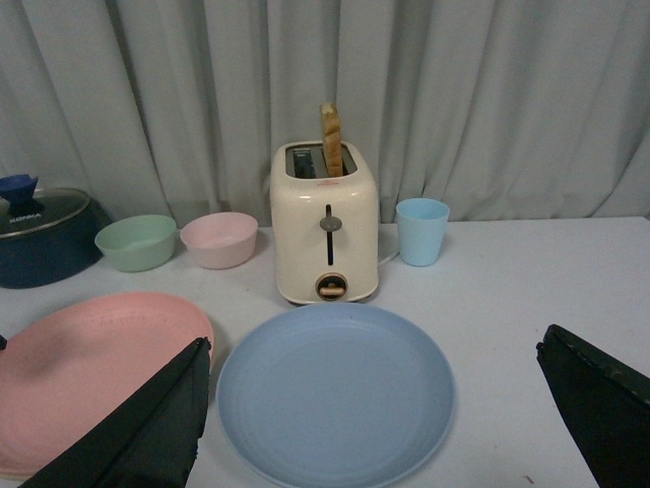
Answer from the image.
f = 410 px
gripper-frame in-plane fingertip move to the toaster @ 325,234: Left 0.9 cm / down 14.8 cm
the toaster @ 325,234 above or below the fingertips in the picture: Above
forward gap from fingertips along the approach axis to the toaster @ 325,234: 33.4 cm
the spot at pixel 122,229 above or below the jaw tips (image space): Above
